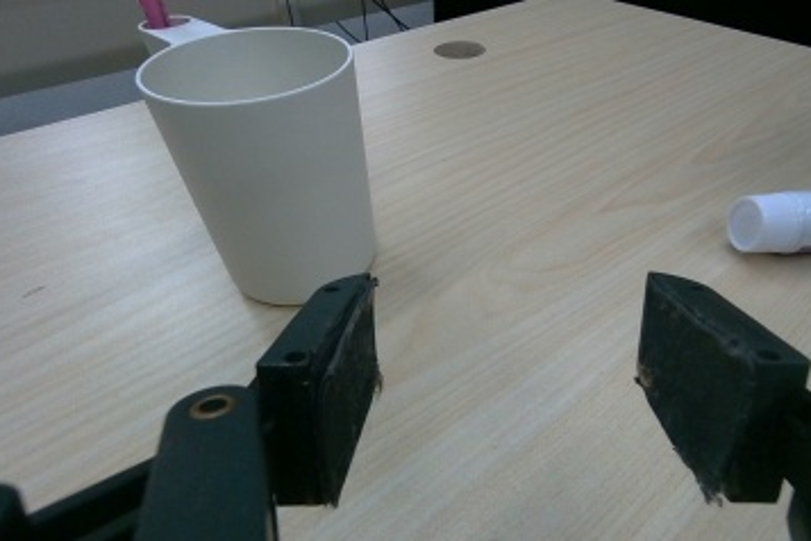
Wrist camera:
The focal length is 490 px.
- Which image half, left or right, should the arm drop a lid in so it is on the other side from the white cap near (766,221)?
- Left
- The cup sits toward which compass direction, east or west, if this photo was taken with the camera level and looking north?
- West
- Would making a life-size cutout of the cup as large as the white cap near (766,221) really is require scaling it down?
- Yes
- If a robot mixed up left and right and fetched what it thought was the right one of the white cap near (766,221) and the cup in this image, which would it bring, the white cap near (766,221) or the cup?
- The cup
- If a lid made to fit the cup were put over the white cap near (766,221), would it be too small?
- No
